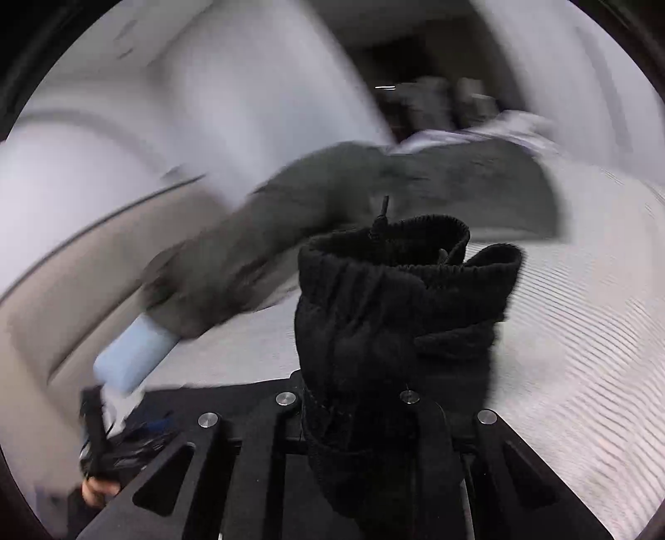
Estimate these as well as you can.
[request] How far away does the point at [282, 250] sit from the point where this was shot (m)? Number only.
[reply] 0.805
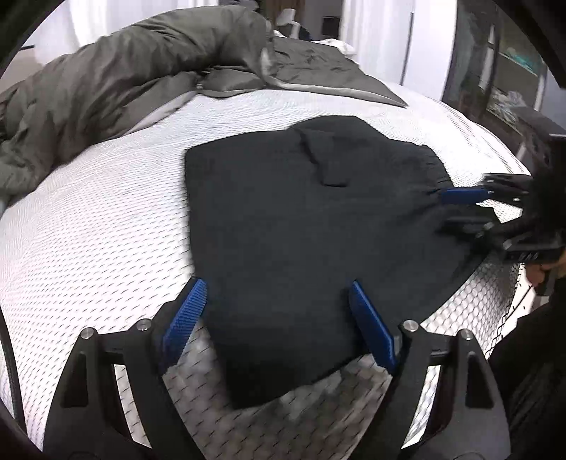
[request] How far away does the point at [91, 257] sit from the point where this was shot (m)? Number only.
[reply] 0.168
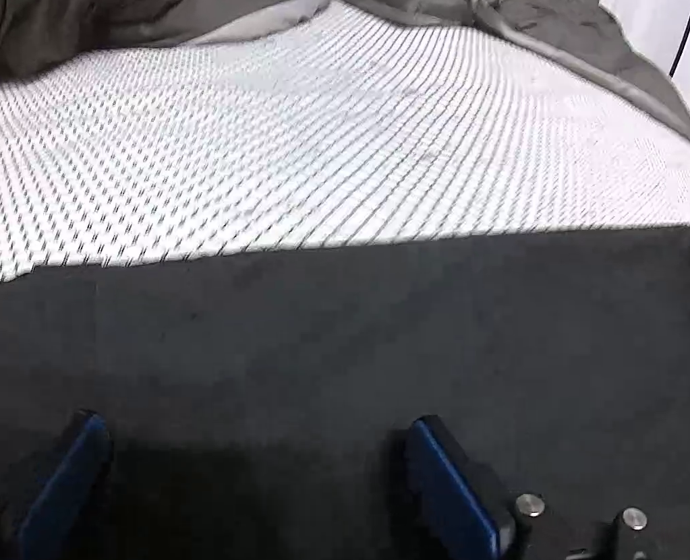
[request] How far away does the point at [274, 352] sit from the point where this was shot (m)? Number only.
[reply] 0.169
